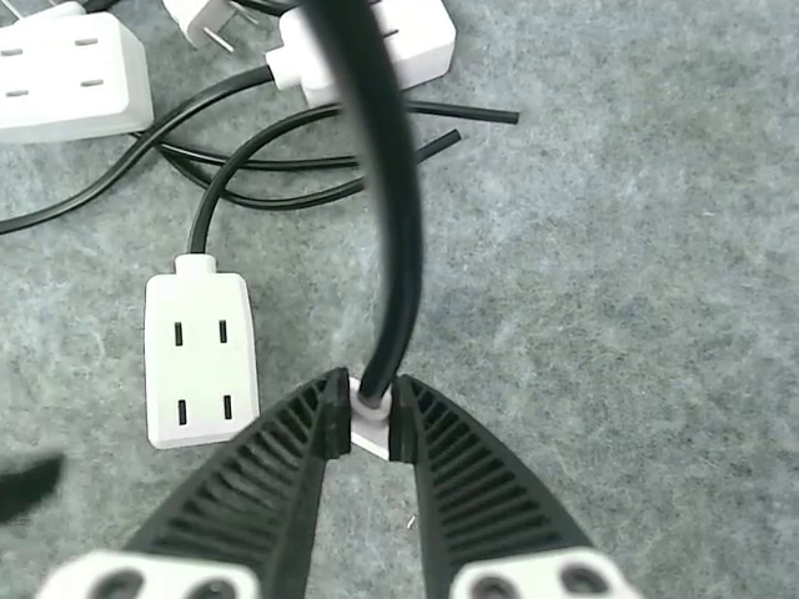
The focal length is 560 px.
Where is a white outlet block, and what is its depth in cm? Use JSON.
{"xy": [73, 71], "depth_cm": 16.2}
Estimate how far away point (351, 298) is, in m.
0.182
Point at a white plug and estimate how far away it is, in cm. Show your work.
Position in the image: (201, 386)
Endpoints: (193, 254), (204, 443)
Size in the image = √((204 - 193)² + (443 - 254)²) = 189 px
Physical size ≈ 5.8 cm
Depth = focal length · physical size / size in the image = 560 · 5.8 / 189 = 17.2 cm
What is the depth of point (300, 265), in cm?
18.5
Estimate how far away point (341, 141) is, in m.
0.190
